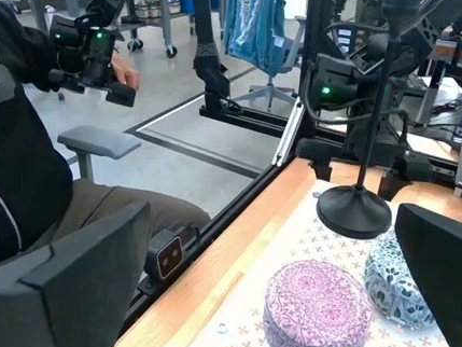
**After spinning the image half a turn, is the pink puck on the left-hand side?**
Yes.

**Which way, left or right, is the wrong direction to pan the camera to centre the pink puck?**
Left.

